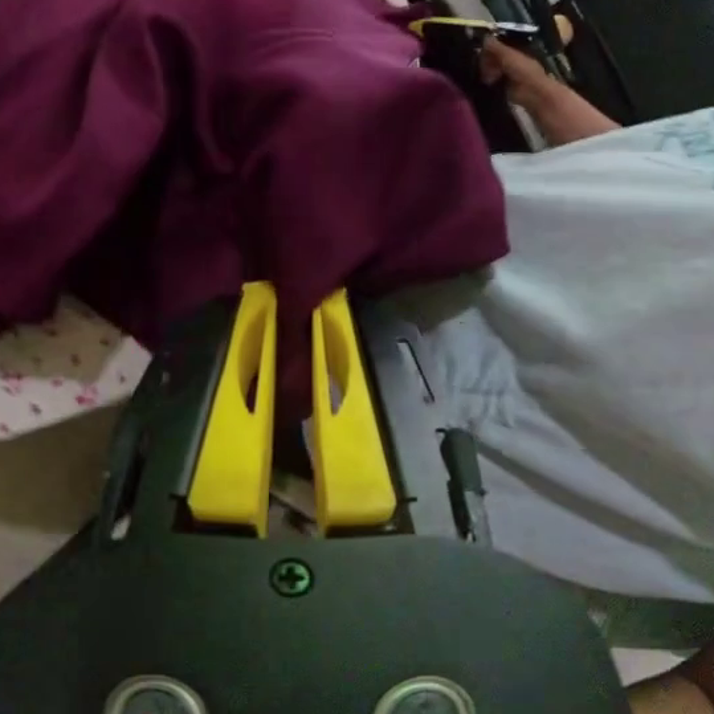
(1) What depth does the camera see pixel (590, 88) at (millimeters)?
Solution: roughly 806 mm
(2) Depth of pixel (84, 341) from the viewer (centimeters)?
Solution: roughly 21.7 cm
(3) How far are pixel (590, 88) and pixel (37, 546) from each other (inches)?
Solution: roughly 82.8 in
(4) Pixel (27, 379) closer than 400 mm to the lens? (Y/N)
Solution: Y
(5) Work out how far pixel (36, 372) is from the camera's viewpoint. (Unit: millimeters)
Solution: roughly 193 mm
